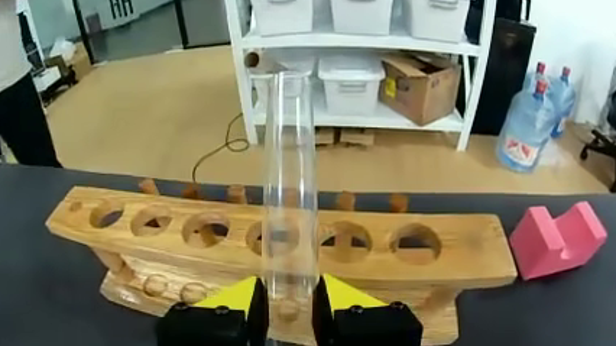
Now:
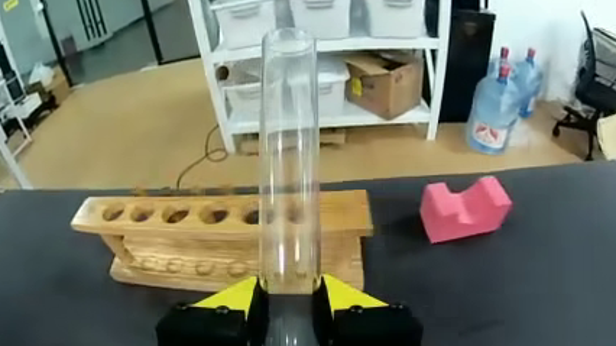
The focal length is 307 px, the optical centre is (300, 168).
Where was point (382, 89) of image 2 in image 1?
[417, 92]
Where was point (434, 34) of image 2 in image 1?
[475, 40]
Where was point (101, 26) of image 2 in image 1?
[128, 5]
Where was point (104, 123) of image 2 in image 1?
[123, 103]
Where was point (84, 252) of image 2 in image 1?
[73, 252]
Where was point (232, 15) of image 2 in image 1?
out of view
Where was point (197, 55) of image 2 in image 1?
[225, 42]
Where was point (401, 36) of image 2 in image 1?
[442, 40]
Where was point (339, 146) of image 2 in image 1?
[366, 148]
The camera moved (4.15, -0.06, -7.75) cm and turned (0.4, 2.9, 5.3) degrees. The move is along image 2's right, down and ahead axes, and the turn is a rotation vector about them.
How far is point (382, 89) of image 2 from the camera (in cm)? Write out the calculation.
Same point in image 1: (417, 92)
Lens distortion: too large to triangulate
Depth: about 140.5 cm
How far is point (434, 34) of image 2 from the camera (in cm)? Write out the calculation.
Same point in image 1: (475, 40)
Lens distortion: too large to triangulate
Depth: about 130.7 cm
